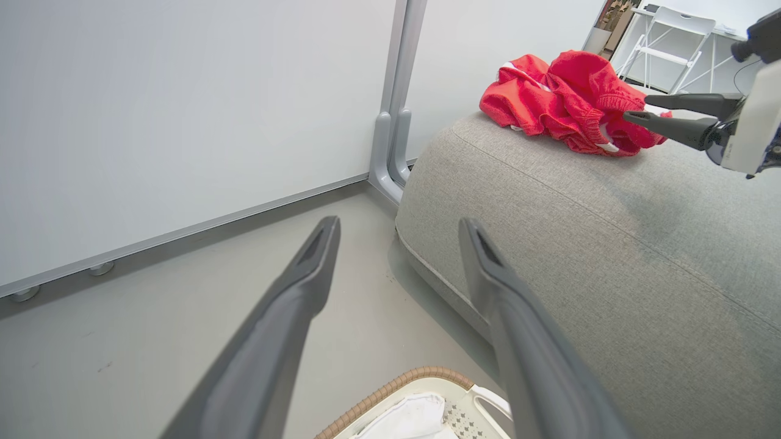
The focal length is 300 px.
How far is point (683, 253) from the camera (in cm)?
28.3
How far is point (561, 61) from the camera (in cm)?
40.9
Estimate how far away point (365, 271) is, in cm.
57.8
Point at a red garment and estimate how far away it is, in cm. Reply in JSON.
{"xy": [565, 99], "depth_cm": 38.6}
